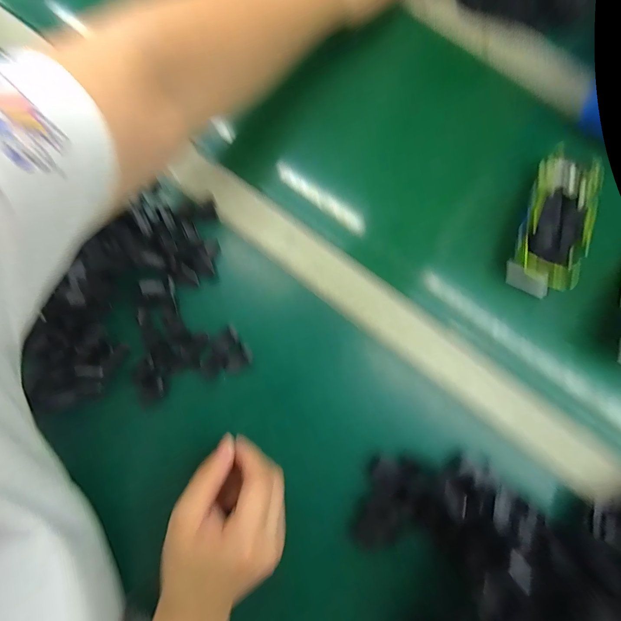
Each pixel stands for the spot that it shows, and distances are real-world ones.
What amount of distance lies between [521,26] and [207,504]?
55.7cm

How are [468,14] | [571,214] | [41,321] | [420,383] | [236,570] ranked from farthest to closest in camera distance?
1. [420,383]
2. [468,14]
3. [571,214]
4. [41,321]
5. [236,570]

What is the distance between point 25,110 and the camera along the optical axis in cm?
16.0

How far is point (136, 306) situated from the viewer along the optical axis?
0.282m

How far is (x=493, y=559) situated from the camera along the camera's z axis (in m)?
0.220

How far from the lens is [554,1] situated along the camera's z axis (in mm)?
335

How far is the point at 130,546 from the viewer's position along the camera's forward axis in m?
0.262

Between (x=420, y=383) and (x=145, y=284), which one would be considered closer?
(x=145, y=284)

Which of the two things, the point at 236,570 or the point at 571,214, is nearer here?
the point at 236,570

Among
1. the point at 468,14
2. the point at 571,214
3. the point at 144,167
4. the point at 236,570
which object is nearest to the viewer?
the point at 236,570

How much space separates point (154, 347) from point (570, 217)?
41.3 centimetres

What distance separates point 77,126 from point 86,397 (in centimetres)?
20.8

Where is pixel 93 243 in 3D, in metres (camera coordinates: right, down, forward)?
(-0.192, -0.059, 0.274)

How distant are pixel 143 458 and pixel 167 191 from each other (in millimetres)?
263

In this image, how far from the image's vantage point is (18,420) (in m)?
0.188

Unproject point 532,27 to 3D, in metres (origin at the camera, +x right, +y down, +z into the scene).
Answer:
(0.243, -0.309, 0.341)

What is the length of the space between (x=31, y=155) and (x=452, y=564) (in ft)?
1.232

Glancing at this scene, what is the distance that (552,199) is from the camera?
309mm

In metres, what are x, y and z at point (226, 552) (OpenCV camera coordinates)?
(-0.053, 0.153, 0.197)

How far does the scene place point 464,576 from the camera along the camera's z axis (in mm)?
223

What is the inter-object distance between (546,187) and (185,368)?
1.279 ft

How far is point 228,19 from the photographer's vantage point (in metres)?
0.236
